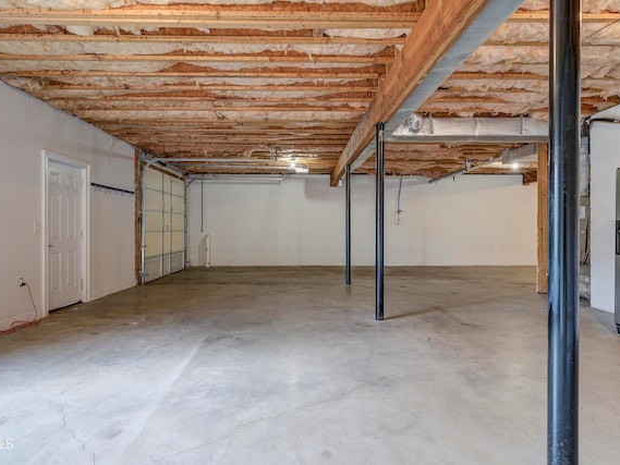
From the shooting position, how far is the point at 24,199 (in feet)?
12.7

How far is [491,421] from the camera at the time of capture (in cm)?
198

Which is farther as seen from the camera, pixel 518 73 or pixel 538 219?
pixel 538 219

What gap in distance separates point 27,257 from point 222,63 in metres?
3.09

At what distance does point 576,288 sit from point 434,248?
29.9ft

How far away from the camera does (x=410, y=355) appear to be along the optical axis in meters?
3.01

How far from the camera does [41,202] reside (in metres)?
4.14

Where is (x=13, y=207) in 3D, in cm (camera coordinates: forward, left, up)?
(372, 317, 27)

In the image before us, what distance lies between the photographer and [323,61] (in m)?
3.25

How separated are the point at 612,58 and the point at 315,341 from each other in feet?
12.3

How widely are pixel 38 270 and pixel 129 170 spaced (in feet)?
9.07

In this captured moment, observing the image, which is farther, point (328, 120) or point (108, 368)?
point (328, 120)

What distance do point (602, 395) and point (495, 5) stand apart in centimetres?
246

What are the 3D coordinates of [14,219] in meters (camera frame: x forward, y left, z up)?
(3.74, 3.17, 0.14)

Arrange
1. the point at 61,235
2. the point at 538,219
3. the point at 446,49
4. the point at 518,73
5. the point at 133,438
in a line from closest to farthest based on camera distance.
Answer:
the point at 133,438, the point at 446,49, the point at 518,73, the point at 61,235, the point at 538,219

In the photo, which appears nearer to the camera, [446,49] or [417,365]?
[446,49]

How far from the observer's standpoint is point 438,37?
2.26 metres

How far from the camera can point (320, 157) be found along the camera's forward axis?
310 inches

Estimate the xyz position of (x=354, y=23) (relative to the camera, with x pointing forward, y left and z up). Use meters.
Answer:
(2.58, -0.33, 1.53)

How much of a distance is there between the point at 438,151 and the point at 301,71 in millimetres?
4527

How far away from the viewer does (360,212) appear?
32.9 feet

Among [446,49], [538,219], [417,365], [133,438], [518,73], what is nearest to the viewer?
[133,438]

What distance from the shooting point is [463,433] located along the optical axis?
6.10ft
